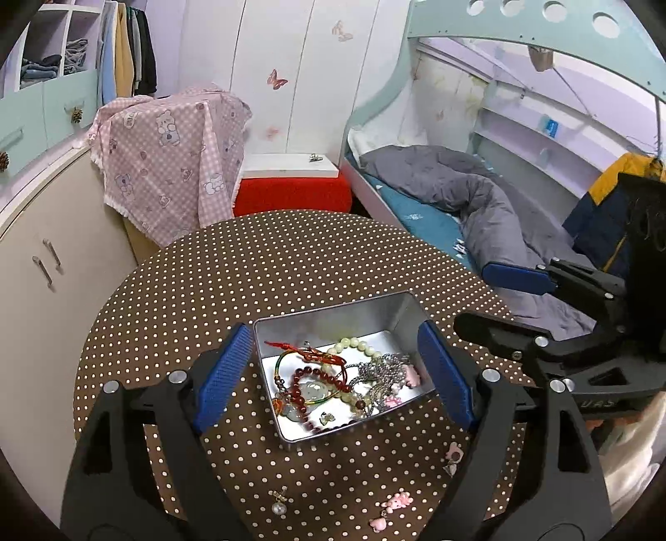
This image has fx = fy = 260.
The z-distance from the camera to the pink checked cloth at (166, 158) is 72 cm.
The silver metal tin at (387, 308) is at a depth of 23 cm.
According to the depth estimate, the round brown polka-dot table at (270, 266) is 32 cm from the camera.
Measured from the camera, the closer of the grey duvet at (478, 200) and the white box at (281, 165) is the grey duvet.
